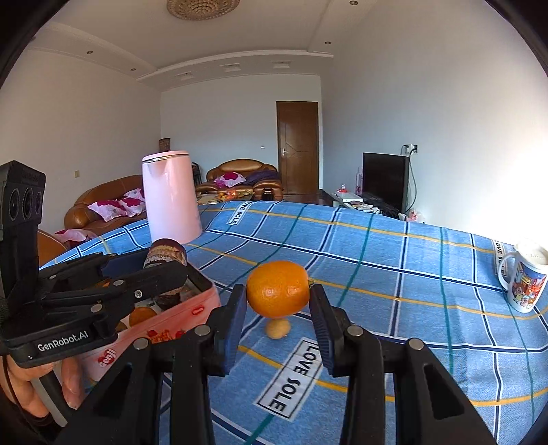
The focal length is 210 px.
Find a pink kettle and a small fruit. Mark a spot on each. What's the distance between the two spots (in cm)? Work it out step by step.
Pink kettle: at (171, 197), depth ≈ 41.9 cm
Small fruit: at (277, 329), depth ≈ 20.5 cm
Difference in the image plane ≈ 29.6 cm
Depth difference = 41.9 - 20.5 = 21.4 cm
Straight-line distance = √(difference in the image plane² + depth difference²) = √(29.6² + 21.4²) = 36.5 cm
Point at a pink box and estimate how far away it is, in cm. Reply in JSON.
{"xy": [164, 329], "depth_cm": 18.1}
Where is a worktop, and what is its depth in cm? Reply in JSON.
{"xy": [394, 274], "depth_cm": 30.6}
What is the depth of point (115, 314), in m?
0.081
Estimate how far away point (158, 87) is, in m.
3.120
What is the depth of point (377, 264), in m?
0.332
